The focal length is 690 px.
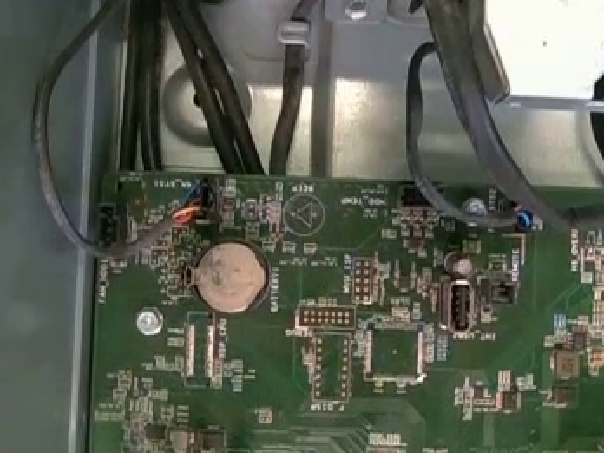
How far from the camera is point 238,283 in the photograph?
0.198m

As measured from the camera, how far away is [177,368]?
20.5 cm

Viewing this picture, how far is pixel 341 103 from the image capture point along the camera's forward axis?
0.717ft

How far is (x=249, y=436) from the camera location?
0.204m

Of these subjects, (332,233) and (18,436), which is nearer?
(18,436)

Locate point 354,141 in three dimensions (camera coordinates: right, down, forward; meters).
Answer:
(0.017, -0.027, 0.218)

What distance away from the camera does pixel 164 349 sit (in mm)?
205

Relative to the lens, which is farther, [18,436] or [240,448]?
[240,448]

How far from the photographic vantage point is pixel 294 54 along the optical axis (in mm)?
218

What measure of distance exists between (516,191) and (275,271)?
3.05 inches

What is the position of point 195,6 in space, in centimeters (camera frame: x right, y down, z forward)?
(-3.3, -6.8, 21.3)

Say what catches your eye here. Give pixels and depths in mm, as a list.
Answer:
- motherboard (363, 361): 203 mm

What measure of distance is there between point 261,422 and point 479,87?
0.392ft

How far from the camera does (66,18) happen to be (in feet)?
0.596

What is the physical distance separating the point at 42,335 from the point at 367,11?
134 mm

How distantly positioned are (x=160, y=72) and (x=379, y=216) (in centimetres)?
8.5

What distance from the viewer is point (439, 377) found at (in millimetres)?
202
